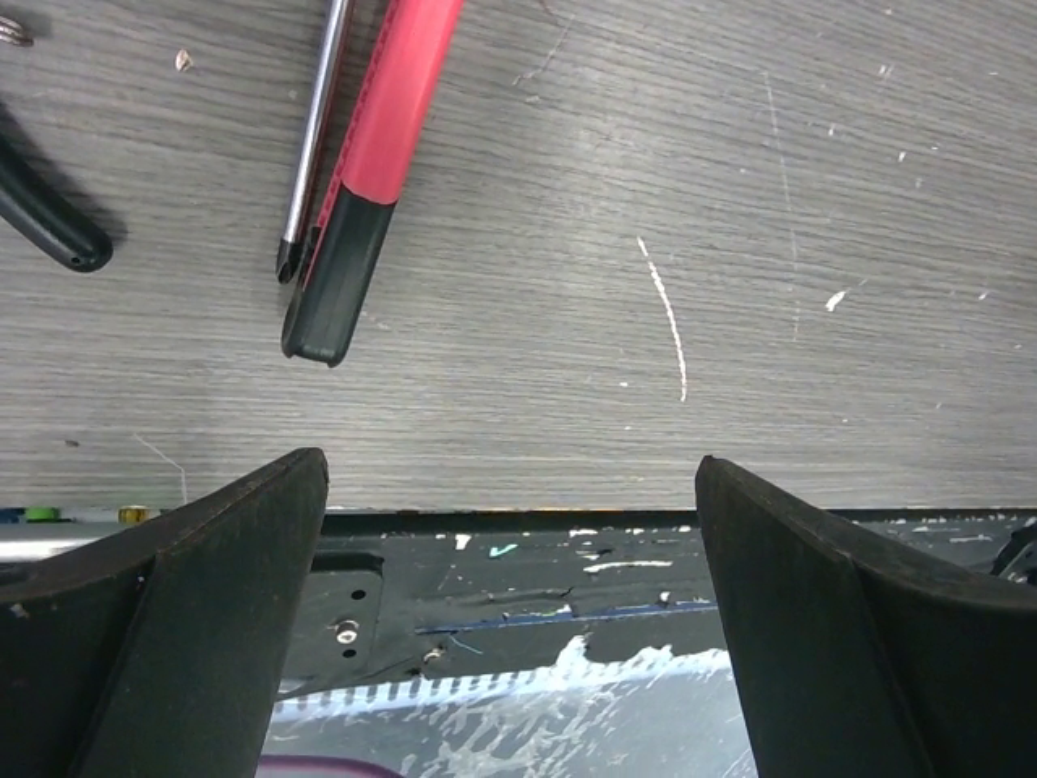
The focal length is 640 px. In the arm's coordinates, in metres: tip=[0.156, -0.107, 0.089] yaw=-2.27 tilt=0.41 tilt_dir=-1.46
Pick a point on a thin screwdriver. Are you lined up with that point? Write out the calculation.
Thin screwdriver: at (336, 31)
Going straight down, the gripper lands at: (444, 316)
Error right in the image ≈ -0.023 m
Error up in the image ≈ 0.085 m
Image right, in the arm's axes = (cos(yaw), sin(yaw)) = (cos(-2.27), sin(-2.27)) = (-0.644, -0.765)
Image up, in the arm's axes = (-sin(yaw), cos(yaw)) = (0.765, -0.644)
Move = error right × image right + error up × image up = -0.023 × (-0.644, -0.765) + 0.085 × (0.765, -0.644) = (0.080, -0.037) m
Goal = tip + move = (0.156, -0.107) + (0.080, -0.037) = (0.236, -0.144) m
Distance to move = √(0.080² + (-0.037)²) = 0.088 m
Lined up (within 0.02 m)? 0.088 ≥ 0.02, so no
